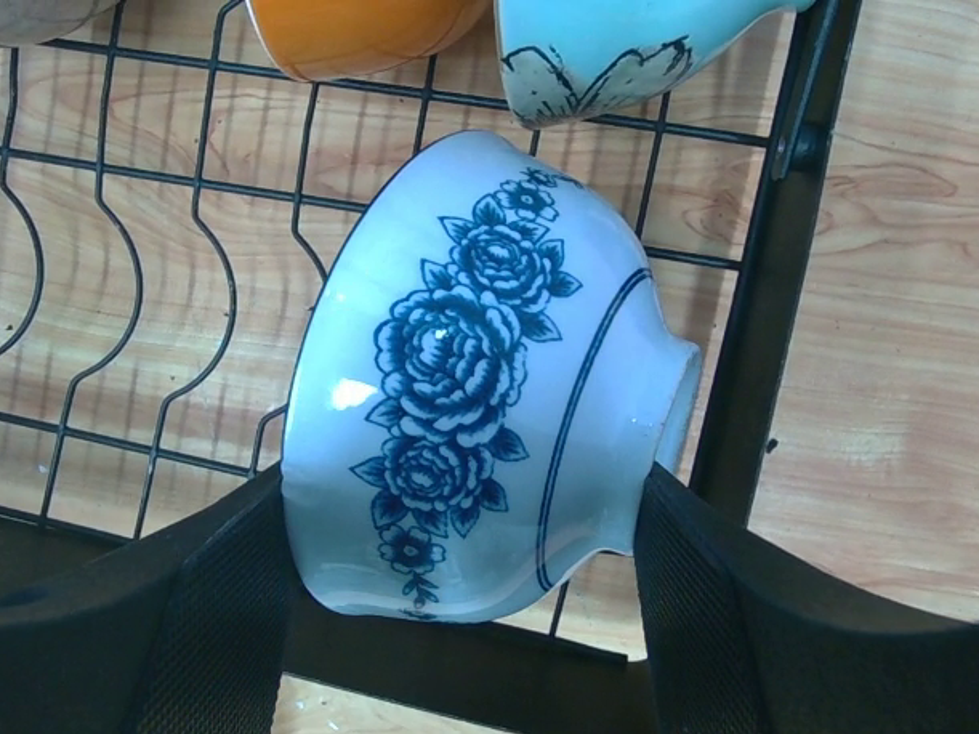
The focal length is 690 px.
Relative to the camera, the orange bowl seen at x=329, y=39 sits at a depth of 16 cm.
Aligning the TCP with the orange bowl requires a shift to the left.
